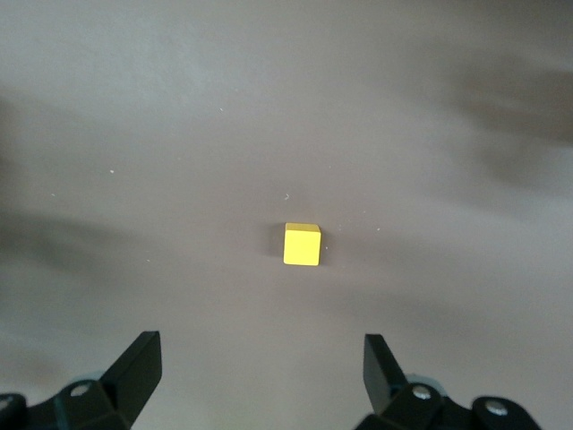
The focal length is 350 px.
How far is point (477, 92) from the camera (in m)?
0.481
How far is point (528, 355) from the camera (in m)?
0.566
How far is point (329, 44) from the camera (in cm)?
47.1
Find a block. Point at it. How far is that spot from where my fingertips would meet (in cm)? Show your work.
Where the fingertips would meet: at (265, 342), depth ≈ 16.4 cm
Block: at (302, 245), depth ≈ 48.5 cm
Ahead = object depth - fingertip depth = 48.5 - 16.4 = 32.1 cm
Right of the fingertips ≈ 3.0 cm
Down from the fingertips ≈ -2.0 cm
Distance = √(ahead² + right² + down²) = √(32.1² + 3.0² + (-2.0)²) = 32.3 cm
